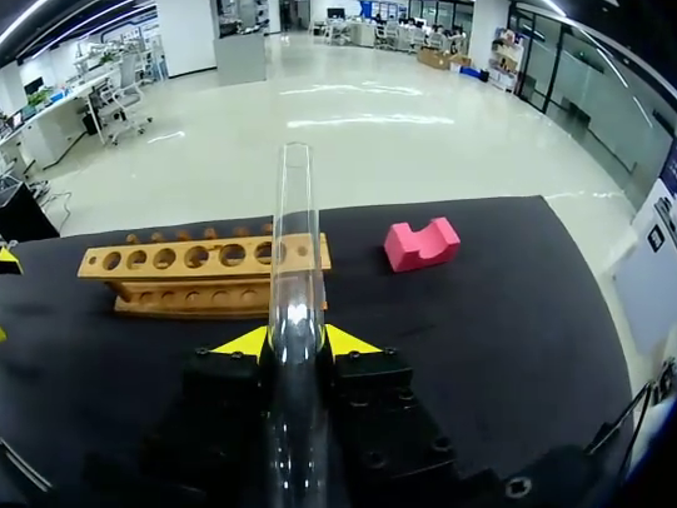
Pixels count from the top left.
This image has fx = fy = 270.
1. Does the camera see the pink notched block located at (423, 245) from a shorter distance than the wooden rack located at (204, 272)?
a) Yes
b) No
b) No
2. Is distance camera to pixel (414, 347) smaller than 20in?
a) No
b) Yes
b) Yes
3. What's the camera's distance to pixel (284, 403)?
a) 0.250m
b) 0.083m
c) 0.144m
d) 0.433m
b) 0.083m
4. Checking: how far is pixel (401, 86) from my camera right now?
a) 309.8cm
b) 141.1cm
a) 309.8cm
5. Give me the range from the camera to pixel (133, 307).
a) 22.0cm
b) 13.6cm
a) 22.0cm
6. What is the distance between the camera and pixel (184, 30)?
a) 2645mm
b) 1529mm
a) 2645mm
